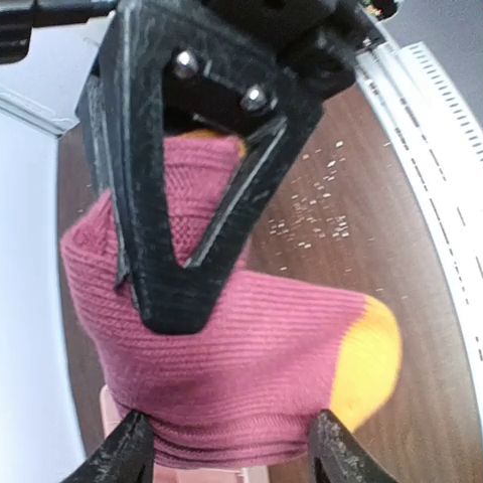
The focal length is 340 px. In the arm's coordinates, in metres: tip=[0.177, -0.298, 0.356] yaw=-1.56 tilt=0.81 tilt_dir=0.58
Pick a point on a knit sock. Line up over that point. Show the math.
Knit sock: at (230, 394)
Where the gripper would land: (230, 427)
Error right in the image ≈ 0.002 m
Error up in the image ≈ 0.011 m
Image right, in the arm's axes = (cos(yaw), sin(yaw)) = (cos(-1.56), sin(-1.56)) = (0.011, -1.000)
Image up, in the arm's axes = (-sin(yaw), cos(yaw)) = (1.000, 0.011)
Move = error right * image right + error up * image up = 0.002 * (0.011, -1.000) + 0.011 * (1.000, 0.011) = (0.011, -0.002) m
Goal = tip + move = (0.177, -0.298) + (0.011, -0.002) = (0.188, -0.300) m
Distance to move = sqrt(0.011^2 + (-0.002)^2) = 0.011 m
Lined up already (within 0.02 m)? 0.011 < 0.02, so yes
